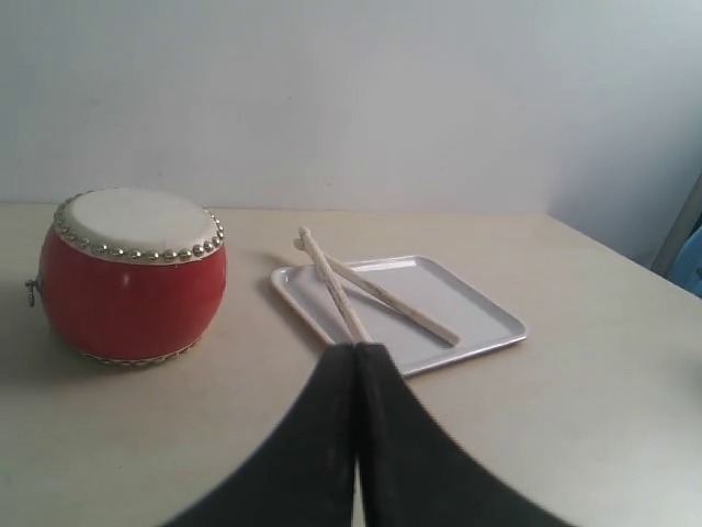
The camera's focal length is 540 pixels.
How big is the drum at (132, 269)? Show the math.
Actual span: about 14.2 cm
Opposite edges: (97, 358), (163, 193)
Span in pixels = sqrt((163 - 97)^2 + (358 - 193)^2) = 178 px
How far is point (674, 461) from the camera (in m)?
0.48
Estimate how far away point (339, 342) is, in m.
0.51
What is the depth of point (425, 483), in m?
0.07
